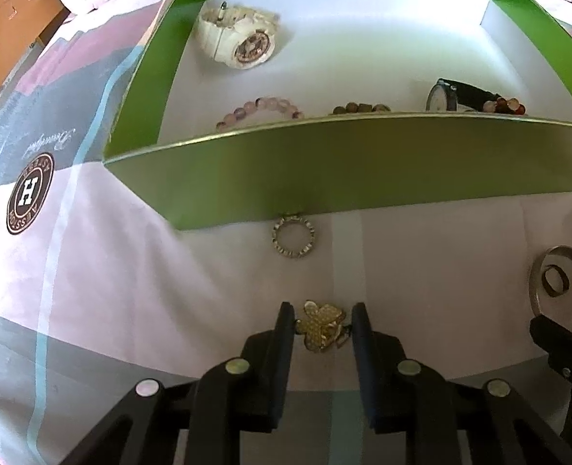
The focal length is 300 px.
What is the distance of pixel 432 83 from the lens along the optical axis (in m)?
0.18

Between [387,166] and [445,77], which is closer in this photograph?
[387,166]

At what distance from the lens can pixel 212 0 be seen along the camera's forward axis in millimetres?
197

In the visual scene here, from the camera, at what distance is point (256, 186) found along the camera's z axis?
0.12 m

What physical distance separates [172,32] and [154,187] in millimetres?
111

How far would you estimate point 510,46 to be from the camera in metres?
0.17

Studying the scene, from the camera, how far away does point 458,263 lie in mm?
136

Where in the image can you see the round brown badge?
(30,192)

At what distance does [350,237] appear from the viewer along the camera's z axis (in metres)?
0.15

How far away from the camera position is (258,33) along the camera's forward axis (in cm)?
17.4

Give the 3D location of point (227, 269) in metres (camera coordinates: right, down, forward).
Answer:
(-0.031, 0.019, 0.152)

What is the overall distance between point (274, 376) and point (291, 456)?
7.7 cm

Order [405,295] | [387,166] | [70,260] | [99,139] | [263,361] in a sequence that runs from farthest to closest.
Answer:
[99,139], [70,260], [405,295], [387,166], [263,361]

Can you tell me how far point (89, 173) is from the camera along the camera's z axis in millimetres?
192

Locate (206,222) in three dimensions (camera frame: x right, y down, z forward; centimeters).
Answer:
(-4.2, -0.5, 15.6)

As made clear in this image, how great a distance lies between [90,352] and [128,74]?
24.0 centimetres

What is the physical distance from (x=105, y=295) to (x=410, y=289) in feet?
0.57

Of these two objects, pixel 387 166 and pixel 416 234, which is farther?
pixel 416 234
